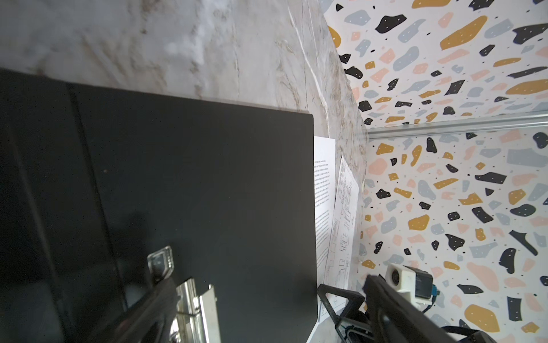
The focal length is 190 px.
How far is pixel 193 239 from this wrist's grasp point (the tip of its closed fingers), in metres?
0.058

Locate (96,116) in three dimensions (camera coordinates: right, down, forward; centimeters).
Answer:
(-7.3, -2.5, 8.0)

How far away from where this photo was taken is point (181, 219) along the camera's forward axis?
11.4 centimetres

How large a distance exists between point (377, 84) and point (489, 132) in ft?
1.237

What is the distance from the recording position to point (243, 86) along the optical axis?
0.155m

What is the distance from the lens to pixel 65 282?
0.074 m

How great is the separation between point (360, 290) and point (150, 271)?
0.738 metres

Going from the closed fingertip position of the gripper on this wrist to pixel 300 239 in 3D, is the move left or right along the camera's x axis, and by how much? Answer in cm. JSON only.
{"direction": "right", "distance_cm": 4.1}

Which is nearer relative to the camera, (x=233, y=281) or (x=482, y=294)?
(x=233, y=281)

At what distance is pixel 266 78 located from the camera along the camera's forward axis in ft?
0.588

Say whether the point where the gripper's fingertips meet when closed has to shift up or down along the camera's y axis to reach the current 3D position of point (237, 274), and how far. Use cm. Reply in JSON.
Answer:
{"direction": "down", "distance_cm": 2.1}

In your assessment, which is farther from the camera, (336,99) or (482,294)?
(482,294)

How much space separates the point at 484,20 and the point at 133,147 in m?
0.505

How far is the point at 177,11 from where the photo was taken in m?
0.109

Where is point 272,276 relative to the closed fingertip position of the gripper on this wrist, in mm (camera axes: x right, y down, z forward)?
(3, 42, 106)

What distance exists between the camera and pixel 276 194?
197 millimetres

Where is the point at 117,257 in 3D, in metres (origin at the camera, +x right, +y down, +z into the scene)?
(-0.071, 0.033, 0.088)

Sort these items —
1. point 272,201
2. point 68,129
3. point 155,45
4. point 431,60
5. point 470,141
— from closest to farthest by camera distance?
point 68,129 → point 155,45 → point 272,201 → point 431,60 → point 470,141

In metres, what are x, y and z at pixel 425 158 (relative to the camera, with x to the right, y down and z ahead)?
(0.498, -0.066, 0.612)

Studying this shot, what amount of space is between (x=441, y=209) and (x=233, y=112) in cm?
70.6

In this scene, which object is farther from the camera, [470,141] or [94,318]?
[470,141]

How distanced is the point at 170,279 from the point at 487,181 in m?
0.791

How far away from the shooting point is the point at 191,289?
122mm

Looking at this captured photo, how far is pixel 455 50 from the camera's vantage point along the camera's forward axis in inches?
14.04

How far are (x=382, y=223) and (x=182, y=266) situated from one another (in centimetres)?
69.2

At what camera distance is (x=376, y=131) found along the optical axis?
679 millimetres

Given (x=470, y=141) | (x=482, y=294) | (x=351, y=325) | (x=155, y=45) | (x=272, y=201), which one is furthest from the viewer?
(x=470, y=141)
